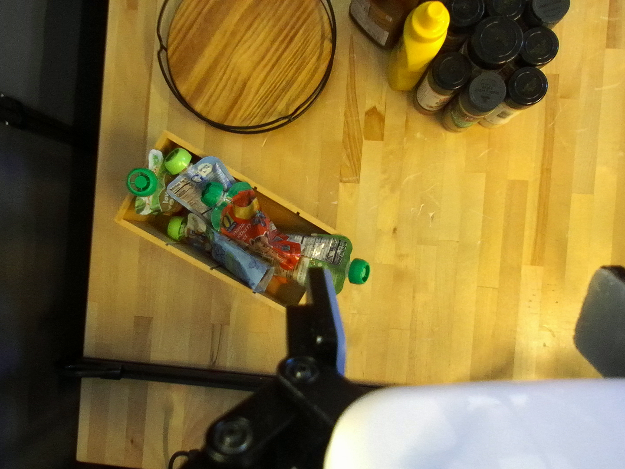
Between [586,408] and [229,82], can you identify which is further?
[229,82]

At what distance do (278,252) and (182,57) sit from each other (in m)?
0.315

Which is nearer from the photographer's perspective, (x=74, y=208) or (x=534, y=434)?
(x=534, y=434)

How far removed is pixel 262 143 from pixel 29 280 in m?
0.462

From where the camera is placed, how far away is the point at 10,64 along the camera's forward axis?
2.243ft

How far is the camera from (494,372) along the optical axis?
64.5 centimetres

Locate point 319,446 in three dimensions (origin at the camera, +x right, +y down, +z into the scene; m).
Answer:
(0.002, 0.051, 0.108)

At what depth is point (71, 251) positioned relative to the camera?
33.40 inches

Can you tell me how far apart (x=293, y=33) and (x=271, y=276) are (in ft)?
1.093

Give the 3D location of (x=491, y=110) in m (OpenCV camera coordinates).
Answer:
(0.204, -0.142, 0.544)

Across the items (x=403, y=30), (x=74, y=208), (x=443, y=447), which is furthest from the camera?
(x=74, y=208)

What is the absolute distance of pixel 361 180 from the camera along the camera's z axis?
649 mm

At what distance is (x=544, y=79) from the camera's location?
540 millimetres

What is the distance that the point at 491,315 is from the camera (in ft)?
2.119

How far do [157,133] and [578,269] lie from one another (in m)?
0.615

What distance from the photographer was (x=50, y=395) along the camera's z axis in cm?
78.8

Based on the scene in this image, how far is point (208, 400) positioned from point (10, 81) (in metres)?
0.584

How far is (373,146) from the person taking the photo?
64.9 centimetres

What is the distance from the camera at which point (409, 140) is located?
0.649 metres

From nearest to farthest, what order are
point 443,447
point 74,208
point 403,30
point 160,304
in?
point 443,447 < point 403,30 < point 160,304 < point 74,208

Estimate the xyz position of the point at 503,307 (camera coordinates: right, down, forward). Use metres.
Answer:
(0.260, 0.100, 0.646)

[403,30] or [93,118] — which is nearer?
[403,30]

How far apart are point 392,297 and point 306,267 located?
141 millimetres
